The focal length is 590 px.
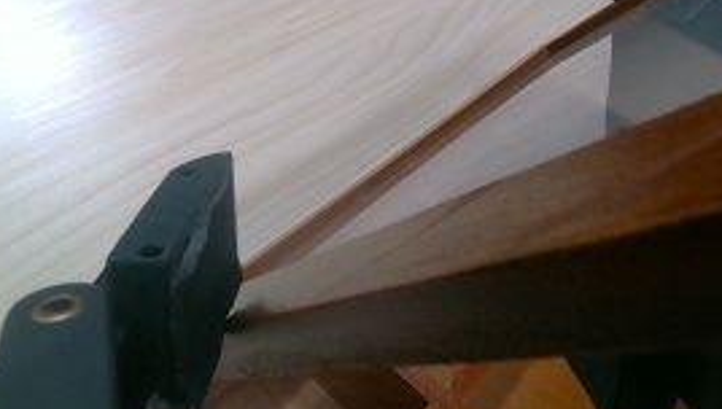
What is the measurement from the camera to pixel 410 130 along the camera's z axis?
0.344 metres

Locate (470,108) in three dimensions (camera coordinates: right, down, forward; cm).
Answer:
(5.3, -4.8, 29.0)

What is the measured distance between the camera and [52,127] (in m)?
0.283

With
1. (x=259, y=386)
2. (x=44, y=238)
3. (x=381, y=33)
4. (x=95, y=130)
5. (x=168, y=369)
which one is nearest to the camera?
(x=168, y=369)

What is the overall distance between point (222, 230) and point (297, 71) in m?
0.283

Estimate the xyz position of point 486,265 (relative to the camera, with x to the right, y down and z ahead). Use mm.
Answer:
(11, 5, 54)

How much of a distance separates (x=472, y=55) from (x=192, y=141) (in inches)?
8.49

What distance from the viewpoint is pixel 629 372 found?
0.076 m

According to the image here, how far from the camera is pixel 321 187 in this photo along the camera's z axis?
0.981 ft

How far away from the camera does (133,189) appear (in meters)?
0.271

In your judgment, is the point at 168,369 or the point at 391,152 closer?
the point at 168,369

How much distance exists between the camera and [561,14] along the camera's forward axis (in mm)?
487

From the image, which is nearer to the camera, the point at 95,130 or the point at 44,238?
the point at 44,238

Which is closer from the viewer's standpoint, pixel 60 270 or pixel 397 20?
pixel 60 270

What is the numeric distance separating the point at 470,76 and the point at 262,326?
0.335 metres

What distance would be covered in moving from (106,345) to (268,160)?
0.247m

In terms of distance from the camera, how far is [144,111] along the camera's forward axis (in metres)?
0.305

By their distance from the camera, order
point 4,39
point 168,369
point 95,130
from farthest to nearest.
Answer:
point 4,39 > point 95,130 > point 168,369

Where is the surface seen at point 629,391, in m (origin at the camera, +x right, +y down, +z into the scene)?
(0.033, 0.023, 0.077)

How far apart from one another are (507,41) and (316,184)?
221 mm

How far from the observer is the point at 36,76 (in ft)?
0.997

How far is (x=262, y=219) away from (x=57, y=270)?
3.58 inches

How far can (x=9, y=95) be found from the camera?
0.291 meters
